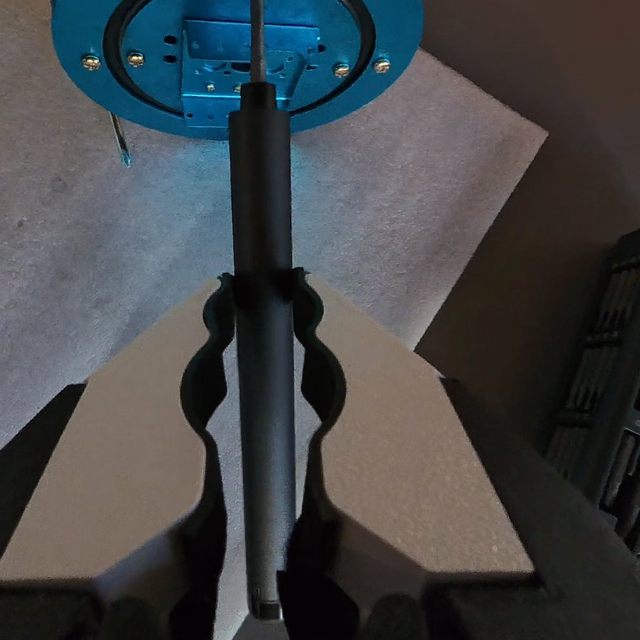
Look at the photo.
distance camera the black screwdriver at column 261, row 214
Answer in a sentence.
It's roughly 14.1 cm from the lens.
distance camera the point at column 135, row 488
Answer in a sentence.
It's roughly 7.3 cm from the lens.
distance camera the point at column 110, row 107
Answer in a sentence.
It's roughly 18.7 cm from the lens.
